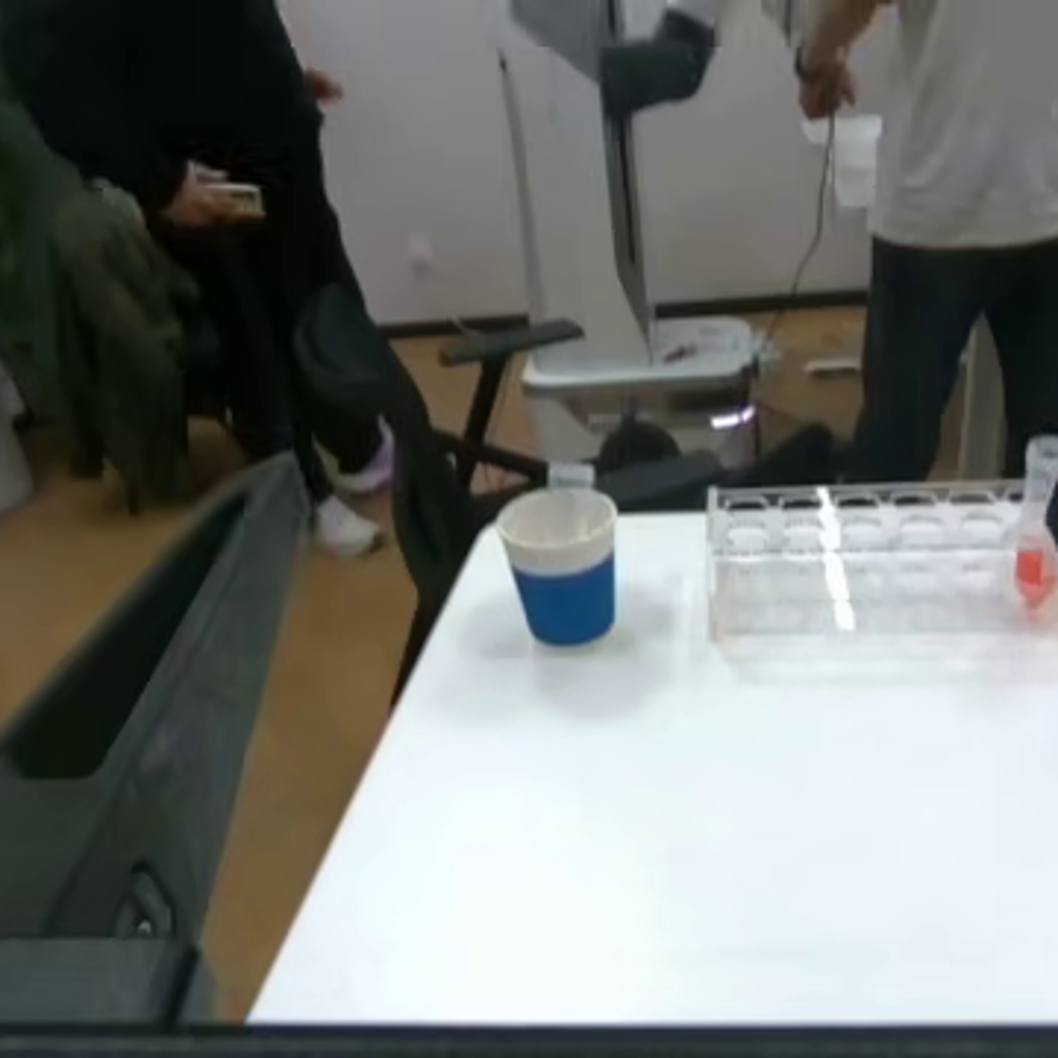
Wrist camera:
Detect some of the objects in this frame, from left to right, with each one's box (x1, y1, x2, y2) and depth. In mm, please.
dark green jacket: [53, 188, 209, 508]; 2330 mm
black office chair: [297, 288, 835, 699]; 993 mm
black office chair: [441, 320, 682, 482]; 2295 mm
blue and white paper cup: [497, 488, 617, 647]; 583 mm

